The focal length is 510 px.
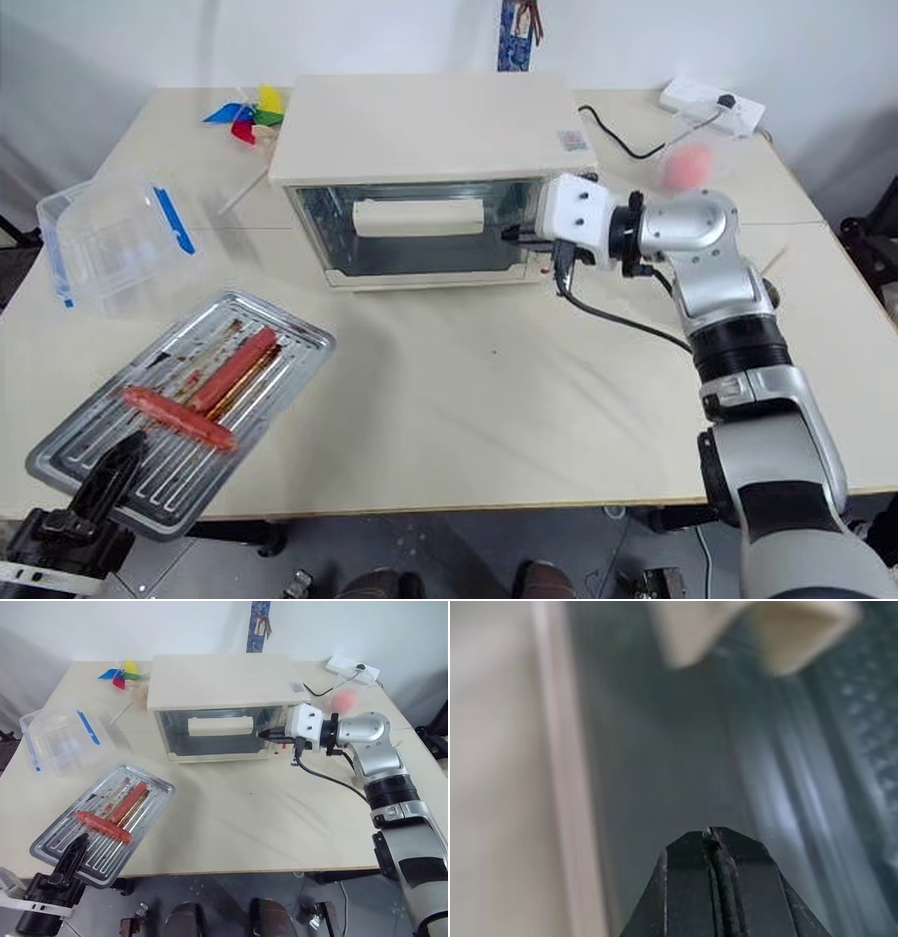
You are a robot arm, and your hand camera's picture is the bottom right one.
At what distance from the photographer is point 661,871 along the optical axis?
0.080 metres

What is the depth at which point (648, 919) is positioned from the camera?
71 mm

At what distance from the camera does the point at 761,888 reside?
70 mm

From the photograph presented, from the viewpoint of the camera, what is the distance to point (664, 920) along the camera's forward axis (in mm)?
66

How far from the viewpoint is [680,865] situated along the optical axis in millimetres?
77

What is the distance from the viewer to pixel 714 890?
0.072m

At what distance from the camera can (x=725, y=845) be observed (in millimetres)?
81
